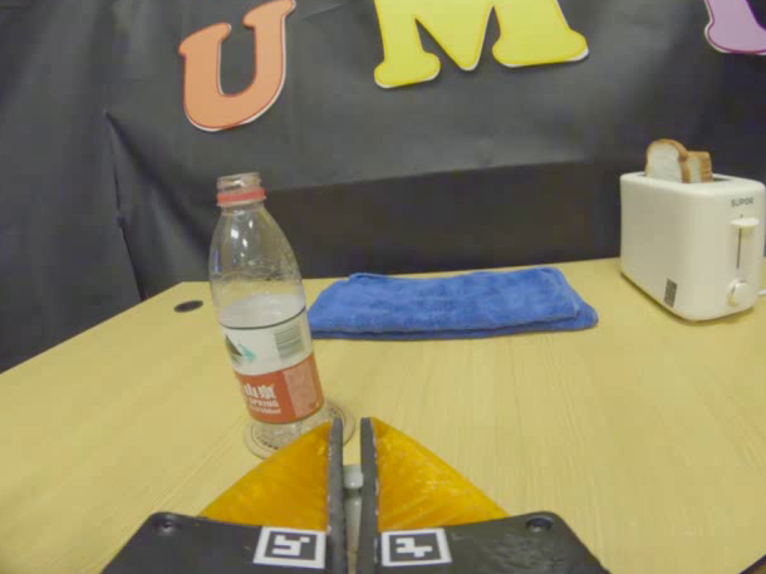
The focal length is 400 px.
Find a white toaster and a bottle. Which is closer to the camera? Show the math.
White toaster: at (690, 224), depth ~ 30.5 cm
Bottle: at (255, 276), depth ~ 25.0 cm
Compare the depths: 25.0 < 30.5
Answer: bottle
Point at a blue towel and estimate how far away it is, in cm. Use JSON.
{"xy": [472, 305], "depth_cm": 46.9}
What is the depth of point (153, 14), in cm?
79.3
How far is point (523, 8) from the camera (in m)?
0.478
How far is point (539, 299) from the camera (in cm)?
44.6
